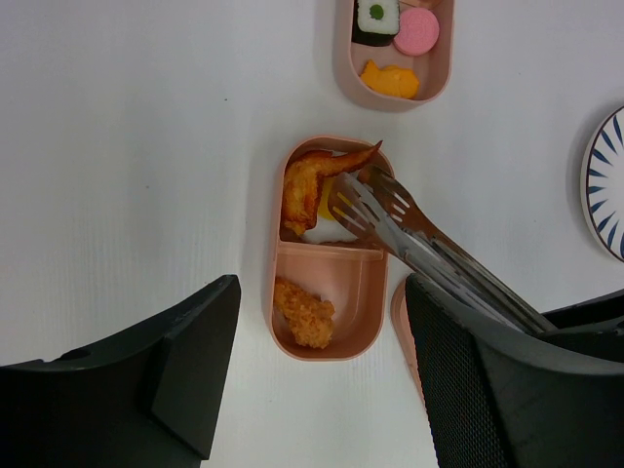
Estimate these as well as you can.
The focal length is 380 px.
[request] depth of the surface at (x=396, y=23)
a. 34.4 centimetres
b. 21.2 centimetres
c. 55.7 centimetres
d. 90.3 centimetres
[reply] a.
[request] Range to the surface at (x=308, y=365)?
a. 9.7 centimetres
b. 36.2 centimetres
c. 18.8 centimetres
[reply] b.
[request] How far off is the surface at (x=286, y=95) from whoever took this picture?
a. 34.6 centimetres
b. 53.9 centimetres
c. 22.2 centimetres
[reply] a.
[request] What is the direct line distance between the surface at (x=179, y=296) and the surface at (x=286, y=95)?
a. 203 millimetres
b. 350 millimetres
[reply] a.
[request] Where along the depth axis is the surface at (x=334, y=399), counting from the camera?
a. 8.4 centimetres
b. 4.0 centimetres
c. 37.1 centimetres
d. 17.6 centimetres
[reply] c.
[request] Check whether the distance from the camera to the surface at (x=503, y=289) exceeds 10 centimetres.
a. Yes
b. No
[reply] a.
